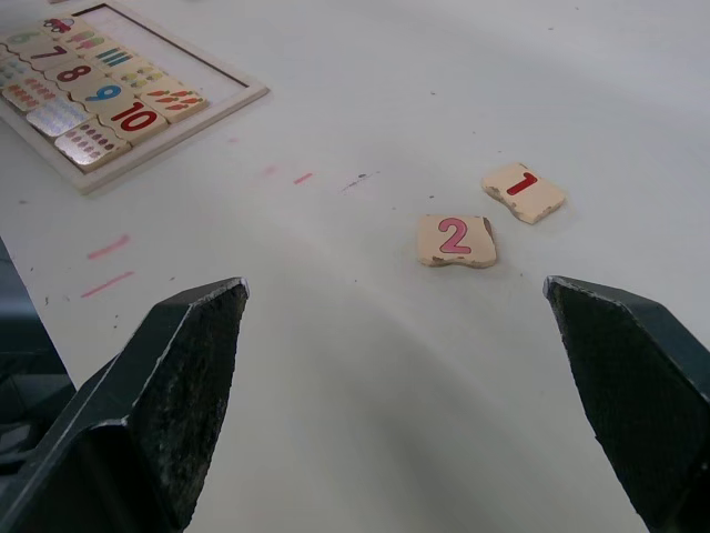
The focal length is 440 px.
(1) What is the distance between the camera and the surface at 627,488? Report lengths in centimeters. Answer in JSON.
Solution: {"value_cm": 7.3}
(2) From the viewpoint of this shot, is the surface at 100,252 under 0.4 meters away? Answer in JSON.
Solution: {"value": true}
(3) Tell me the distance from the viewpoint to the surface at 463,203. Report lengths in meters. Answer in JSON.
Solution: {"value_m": 0.221}
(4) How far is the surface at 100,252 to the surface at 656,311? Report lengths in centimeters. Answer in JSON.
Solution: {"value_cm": 21.5}
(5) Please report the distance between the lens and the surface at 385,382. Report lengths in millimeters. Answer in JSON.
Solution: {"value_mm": 162}
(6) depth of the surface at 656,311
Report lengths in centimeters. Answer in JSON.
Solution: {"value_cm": 7.2}
